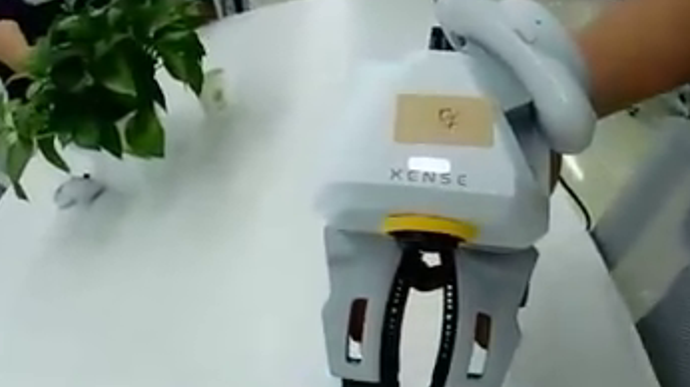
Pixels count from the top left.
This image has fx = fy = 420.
**Question:** On a slide of this picture viewed from its reverse side, which way from the plant located at (94, 94) is the tan sticker located at (427, 118), left or right?
**Answer:** left

**Question:** Which way would a fan aimed from the tan sticker located at (427, 118) at the plant located at (94, 94) push the air, left or right as seen by the camera?
**Answer:** left

